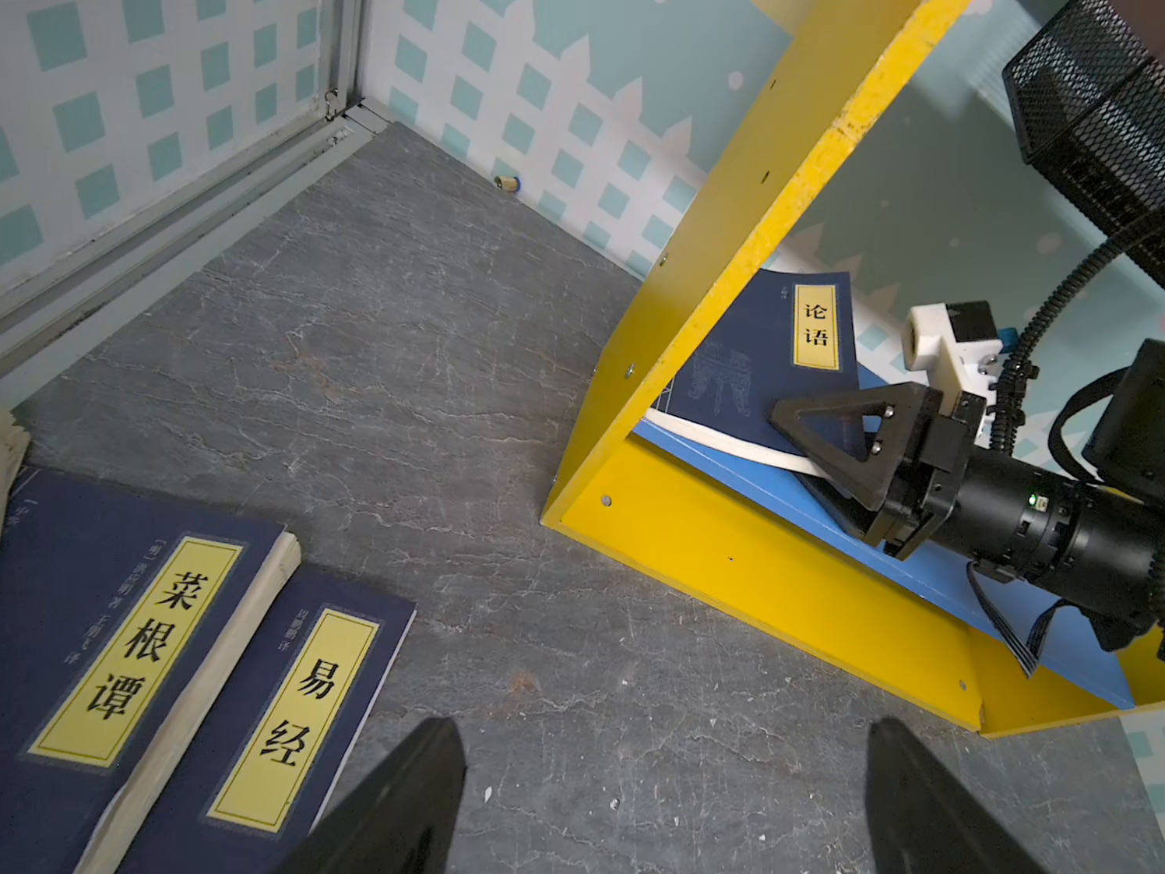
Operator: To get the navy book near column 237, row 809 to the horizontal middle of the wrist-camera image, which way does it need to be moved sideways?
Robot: right
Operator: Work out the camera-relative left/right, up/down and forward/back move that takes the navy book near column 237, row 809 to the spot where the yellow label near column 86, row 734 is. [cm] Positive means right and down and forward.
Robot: -4.3, -4.3, -2.3
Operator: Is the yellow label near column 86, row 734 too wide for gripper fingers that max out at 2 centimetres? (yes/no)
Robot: Yes
